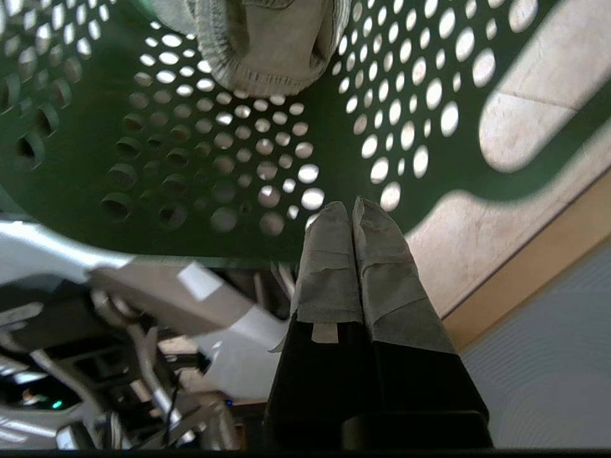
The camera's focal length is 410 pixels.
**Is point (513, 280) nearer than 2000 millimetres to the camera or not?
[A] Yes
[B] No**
[A]

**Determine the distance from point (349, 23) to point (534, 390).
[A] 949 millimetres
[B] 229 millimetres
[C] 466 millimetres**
[A]

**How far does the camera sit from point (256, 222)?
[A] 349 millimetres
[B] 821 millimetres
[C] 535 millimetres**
[A]

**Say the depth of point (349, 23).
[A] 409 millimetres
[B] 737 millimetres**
[A]

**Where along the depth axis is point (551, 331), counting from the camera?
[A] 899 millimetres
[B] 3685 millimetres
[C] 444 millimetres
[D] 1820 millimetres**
[A]

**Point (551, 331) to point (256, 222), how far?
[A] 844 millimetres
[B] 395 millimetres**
[A]

